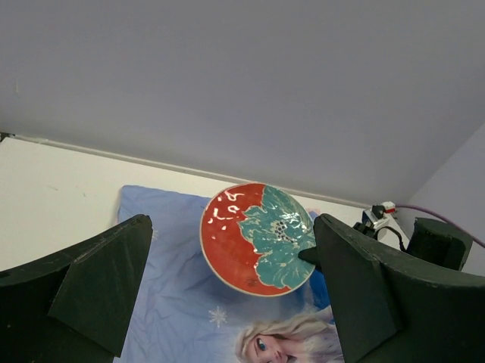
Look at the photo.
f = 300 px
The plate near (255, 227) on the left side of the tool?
No.
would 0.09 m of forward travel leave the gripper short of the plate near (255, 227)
Yes.
